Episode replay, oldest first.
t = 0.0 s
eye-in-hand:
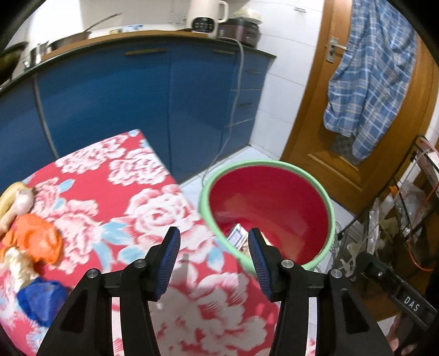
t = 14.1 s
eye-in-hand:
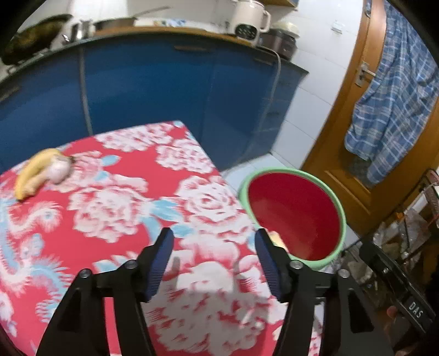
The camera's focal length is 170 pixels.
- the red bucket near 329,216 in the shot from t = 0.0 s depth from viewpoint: 25.6 centimetres.
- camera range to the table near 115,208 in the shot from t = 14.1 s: 20.7 centimetres.
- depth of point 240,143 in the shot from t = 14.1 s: 100.9 centimetres.
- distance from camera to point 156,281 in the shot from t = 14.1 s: 7.5 centimetres.
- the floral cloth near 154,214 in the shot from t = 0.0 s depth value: 20.8 centimetres.
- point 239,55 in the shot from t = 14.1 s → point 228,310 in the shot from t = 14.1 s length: 79.7 centimetres.
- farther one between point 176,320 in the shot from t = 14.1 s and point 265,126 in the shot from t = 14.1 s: Point 265,126 in the shot from t = 14.1 s.
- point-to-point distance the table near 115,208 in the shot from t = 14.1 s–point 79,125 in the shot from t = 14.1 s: 39.7 centimetres.
